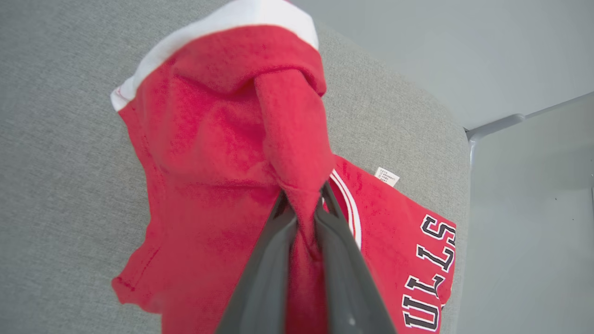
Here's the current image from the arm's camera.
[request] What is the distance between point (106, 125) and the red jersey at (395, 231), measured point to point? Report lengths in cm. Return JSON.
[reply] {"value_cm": 26.8}
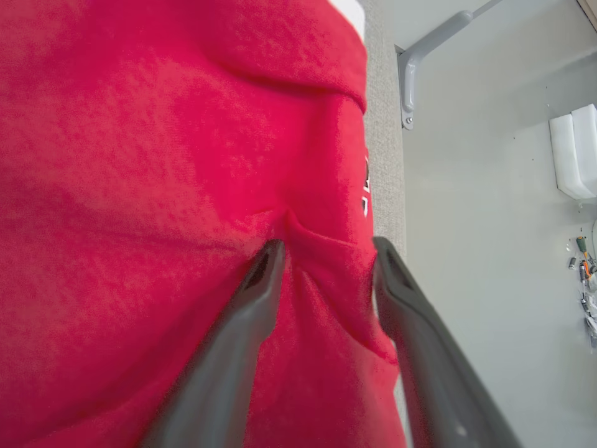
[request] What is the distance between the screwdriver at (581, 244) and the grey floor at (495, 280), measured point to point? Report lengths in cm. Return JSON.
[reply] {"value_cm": 90.9}
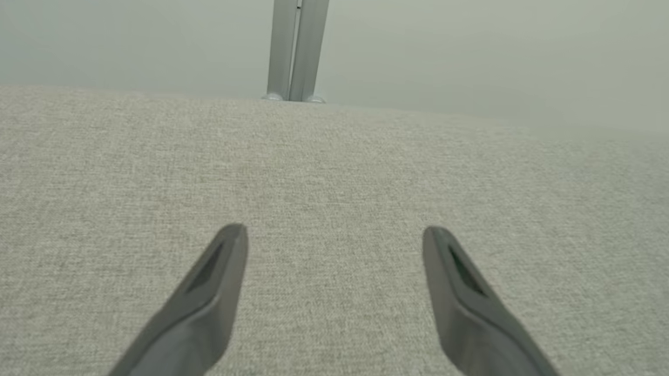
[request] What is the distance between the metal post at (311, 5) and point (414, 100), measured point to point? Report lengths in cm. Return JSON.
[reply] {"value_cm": 23.2}
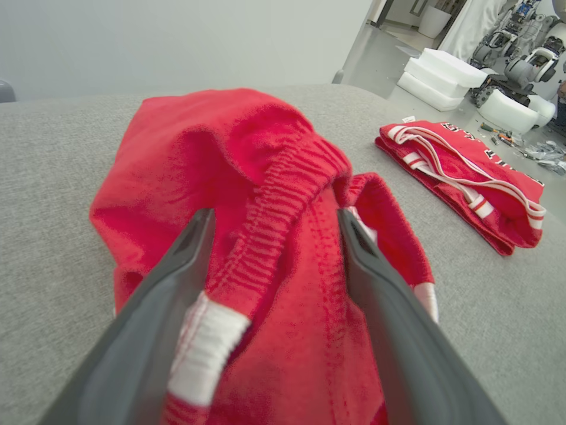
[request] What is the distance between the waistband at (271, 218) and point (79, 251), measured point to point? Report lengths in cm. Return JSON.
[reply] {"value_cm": 10.8}
